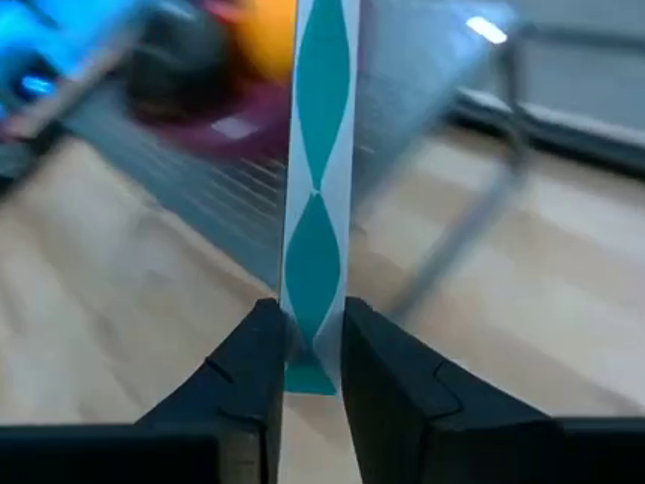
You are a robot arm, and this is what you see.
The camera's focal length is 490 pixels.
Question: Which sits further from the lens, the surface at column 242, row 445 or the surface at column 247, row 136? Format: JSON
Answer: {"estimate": "surface at column 247, row 136"}

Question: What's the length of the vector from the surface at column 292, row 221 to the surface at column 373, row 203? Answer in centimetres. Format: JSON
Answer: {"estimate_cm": 33.1}

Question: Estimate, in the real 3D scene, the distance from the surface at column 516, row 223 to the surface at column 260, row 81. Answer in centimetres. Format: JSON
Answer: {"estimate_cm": 23.0}

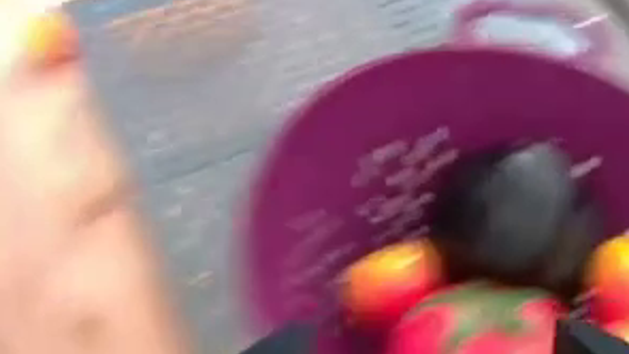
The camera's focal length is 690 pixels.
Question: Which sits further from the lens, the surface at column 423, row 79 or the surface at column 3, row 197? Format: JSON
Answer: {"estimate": "surface at column 3, row 197"}

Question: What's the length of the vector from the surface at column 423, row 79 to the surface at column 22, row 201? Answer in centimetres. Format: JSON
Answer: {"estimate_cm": 30.6}

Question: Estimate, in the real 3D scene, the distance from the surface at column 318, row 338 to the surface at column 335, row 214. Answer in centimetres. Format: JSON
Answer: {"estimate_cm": 4.2}

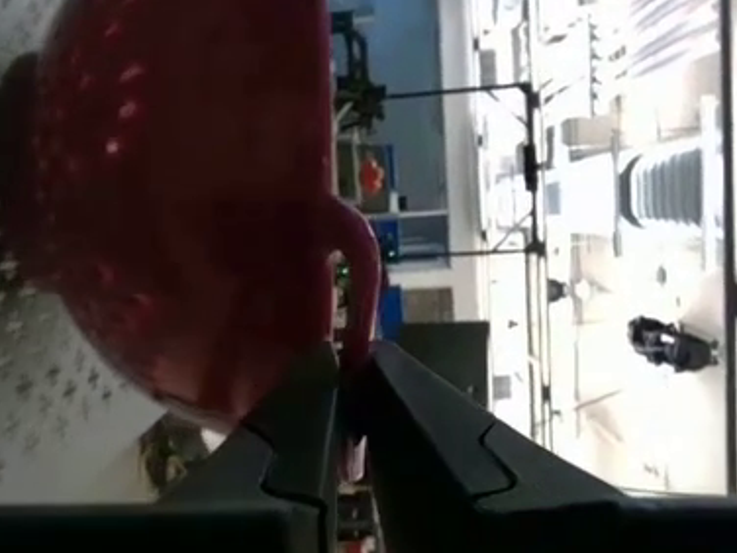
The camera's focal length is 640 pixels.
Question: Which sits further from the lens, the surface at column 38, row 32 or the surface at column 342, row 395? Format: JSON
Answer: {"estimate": "surface at column 38, row 32"}

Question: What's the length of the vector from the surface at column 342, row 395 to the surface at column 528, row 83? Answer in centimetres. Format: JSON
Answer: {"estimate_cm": 431.5}

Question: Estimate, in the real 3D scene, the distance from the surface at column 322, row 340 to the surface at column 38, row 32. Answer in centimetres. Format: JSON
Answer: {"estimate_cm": 13.8}

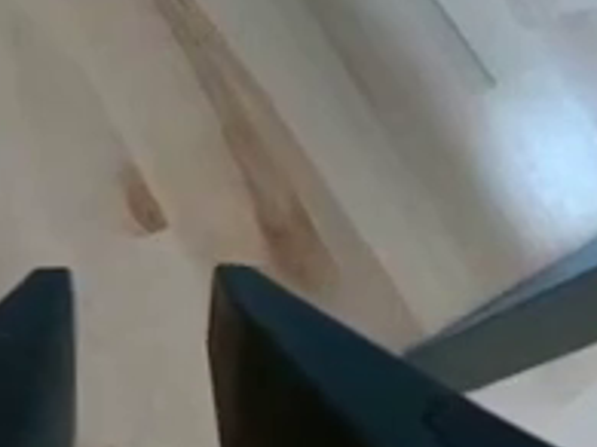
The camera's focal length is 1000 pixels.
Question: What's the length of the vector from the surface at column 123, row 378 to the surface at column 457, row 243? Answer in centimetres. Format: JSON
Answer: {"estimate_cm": 12.2}

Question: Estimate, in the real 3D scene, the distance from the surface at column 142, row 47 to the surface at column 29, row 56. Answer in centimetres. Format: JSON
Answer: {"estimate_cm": 3.7}

